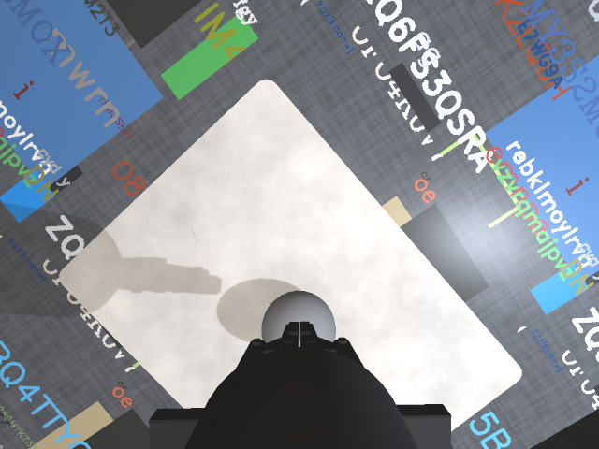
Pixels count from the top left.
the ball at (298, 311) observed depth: 18.6 cm
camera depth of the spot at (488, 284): 22.9 cm
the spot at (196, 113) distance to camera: 22.0 cm
